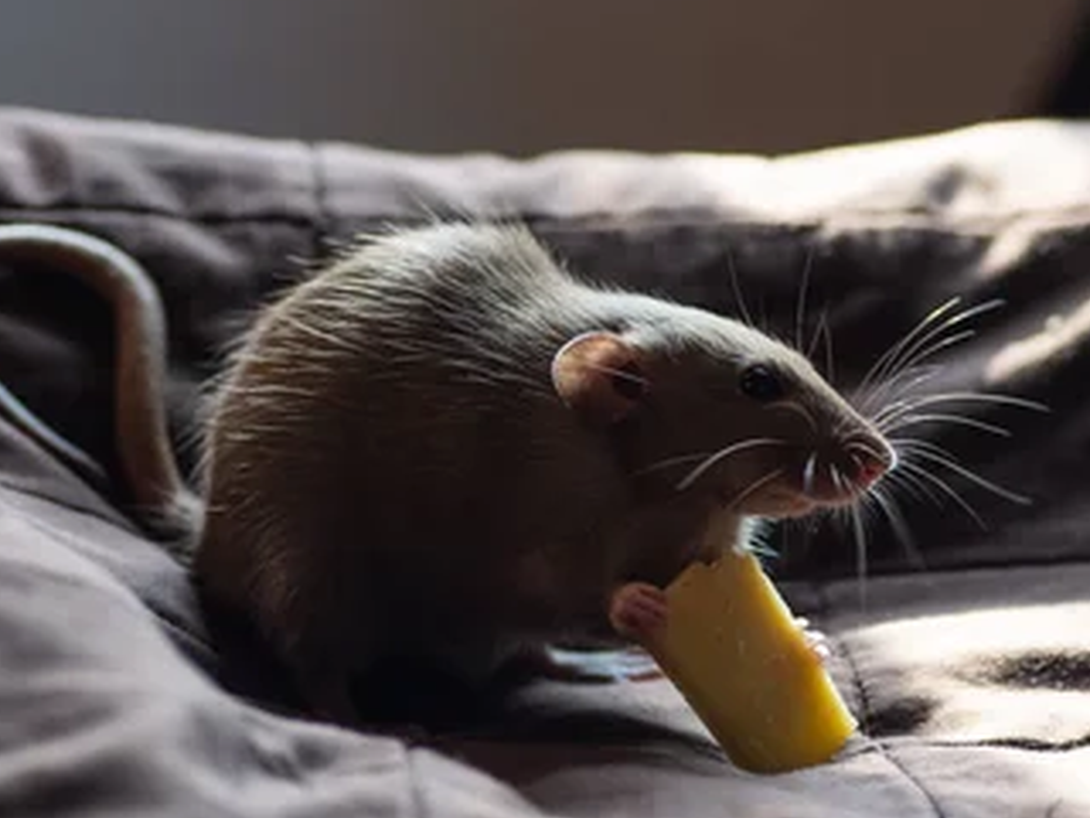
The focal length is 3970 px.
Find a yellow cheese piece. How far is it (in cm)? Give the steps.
Pixel: (747, 669)
Edges: (682, 570), (815, 765)
Size in pixels = sqrt((815 - 682)**2 + (765 - 570)**2) = 236 px
Actual size ~ 4.2 cm
Depth = focal length * actual size / size in pixels = 3970 * 4.2 / 236 = 70.7 cm
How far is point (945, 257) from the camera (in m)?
0.844
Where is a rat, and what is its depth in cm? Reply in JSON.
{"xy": [447, 448], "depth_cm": 72.6}
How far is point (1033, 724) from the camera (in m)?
0.725
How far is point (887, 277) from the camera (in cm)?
84.0
